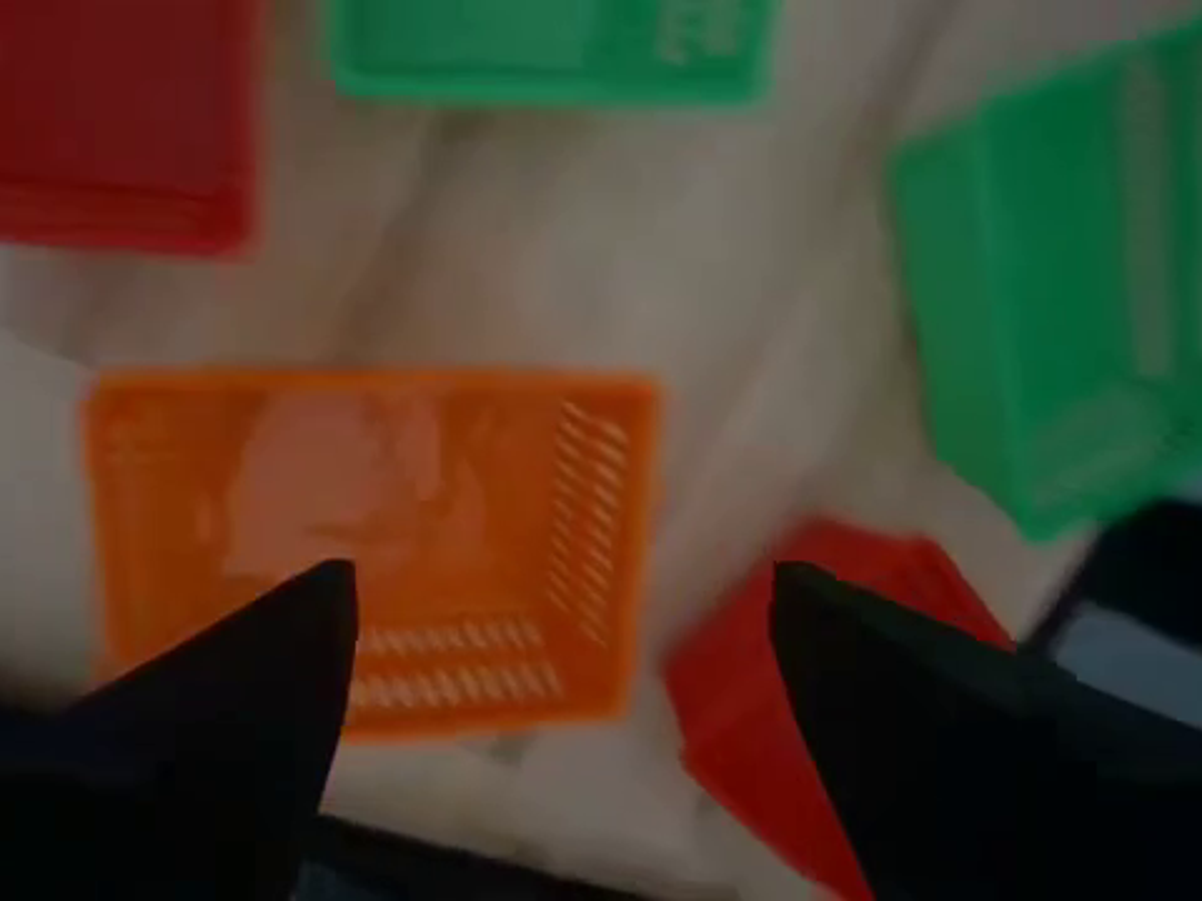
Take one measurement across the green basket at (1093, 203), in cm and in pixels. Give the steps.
True size ≈ 15.1 cm
Edge pixels: (1082, 64), (1159, 488)
Apparent size = √((1159 - 1082)² + (488 - 64)²) = 431 px
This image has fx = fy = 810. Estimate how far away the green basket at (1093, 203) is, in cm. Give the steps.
Depth = focal length · true size / apparent size = 810 · 15.1 / 431 = 28.4 cm
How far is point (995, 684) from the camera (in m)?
0.070
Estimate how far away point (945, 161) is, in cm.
25.0
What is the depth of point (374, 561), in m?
0.283
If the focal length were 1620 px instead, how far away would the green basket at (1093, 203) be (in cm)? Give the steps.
Depth = focal length · true size / apparent size = 1620 · 15.1 / 431 = 56.8 cm
